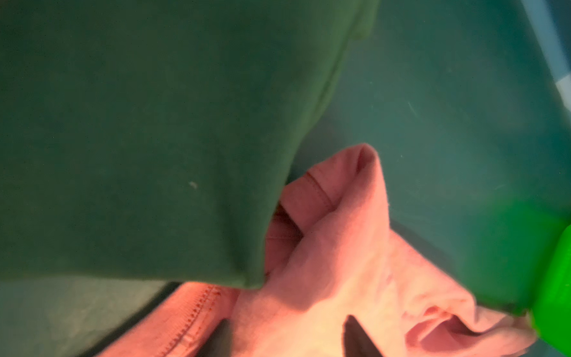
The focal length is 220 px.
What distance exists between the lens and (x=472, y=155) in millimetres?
217

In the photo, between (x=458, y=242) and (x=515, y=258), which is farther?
(x=515, y=258)

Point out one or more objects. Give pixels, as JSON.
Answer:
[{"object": "folded dark green t-shirt", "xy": [133, 122]}]

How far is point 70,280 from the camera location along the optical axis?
3.81 inches

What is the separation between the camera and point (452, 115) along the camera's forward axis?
195 mm

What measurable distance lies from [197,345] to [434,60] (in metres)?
0.250

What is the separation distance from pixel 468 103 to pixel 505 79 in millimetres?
64

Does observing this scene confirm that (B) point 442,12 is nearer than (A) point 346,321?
No

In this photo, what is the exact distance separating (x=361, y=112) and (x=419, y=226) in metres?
0.120

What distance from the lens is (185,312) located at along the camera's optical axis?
117 millimetres

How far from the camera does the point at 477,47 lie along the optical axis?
19.5 centimetres

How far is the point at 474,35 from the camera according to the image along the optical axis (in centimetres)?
19.2

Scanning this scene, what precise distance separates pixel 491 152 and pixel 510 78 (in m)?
0.069

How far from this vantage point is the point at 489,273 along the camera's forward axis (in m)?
0.278

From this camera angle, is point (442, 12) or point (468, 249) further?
point (468, 249)

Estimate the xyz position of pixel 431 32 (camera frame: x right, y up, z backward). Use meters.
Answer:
(0.110, 0.101, -0.170)

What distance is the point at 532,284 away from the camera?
0.358 metres

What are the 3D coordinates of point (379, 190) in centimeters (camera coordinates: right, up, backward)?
(4.6, -0.6, -10.6)
